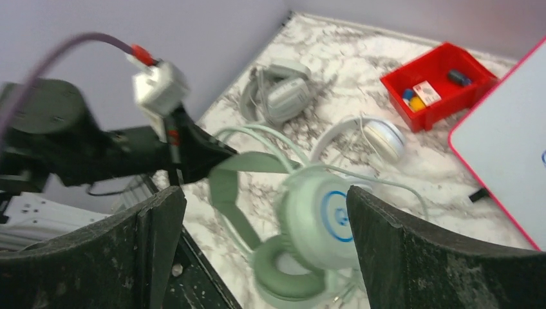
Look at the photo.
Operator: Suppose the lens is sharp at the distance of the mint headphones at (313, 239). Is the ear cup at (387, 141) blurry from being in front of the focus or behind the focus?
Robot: behind the focus
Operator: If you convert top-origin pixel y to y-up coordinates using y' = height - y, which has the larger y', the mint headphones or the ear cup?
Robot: the ear cup
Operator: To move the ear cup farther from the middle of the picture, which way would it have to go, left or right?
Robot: right
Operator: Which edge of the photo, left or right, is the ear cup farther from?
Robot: left
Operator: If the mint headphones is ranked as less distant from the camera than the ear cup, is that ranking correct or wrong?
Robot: correct
